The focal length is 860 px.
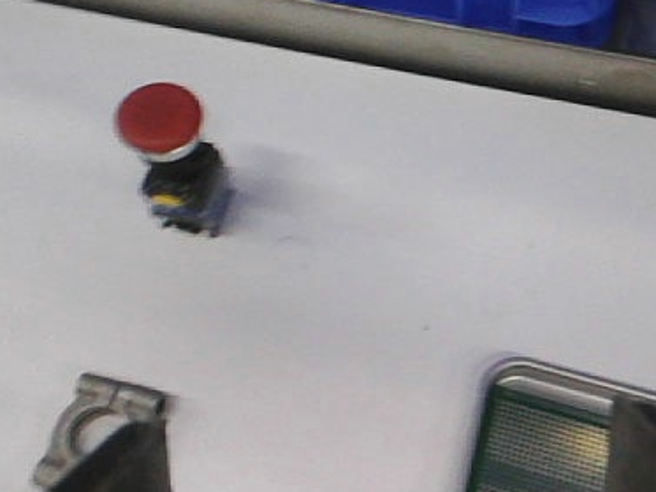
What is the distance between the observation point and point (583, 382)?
0.370 m

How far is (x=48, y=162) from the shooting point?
46.6 cm

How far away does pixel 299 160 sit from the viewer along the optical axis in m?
0.454

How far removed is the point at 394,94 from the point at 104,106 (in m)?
0.159

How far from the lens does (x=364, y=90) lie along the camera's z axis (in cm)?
47.5

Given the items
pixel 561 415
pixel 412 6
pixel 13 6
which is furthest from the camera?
pixel 13 6

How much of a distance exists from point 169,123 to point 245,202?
0.257 feet

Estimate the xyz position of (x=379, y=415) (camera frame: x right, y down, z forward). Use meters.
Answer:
(0.022, 0.074, 0.378)

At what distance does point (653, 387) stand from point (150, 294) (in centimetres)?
23.4

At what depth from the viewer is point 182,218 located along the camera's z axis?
16.53 inches

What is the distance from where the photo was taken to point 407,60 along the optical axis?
1.579 ft

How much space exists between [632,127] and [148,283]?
0.852 ft

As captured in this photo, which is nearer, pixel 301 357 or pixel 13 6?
pixel 301 357

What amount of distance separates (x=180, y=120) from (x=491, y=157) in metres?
0.164

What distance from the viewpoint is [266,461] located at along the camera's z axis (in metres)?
0.372

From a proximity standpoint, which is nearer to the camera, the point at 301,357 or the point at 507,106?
the point at 301,357

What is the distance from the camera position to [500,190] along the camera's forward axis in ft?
1.424

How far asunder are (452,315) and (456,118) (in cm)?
11.8

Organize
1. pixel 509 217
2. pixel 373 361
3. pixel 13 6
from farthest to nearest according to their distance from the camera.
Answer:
pixel 13 6 > pixel 509 217 > pixel 373 361

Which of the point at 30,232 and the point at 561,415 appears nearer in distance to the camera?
the point at 561,415

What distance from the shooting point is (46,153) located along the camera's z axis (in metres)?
0.469

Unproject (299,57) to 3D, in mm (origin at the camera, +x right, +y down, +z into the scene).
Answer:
(-16, -107, 492)

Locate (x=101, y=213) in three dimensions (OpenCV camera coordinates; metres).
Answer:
(-0.115, -0.017, 0.446)
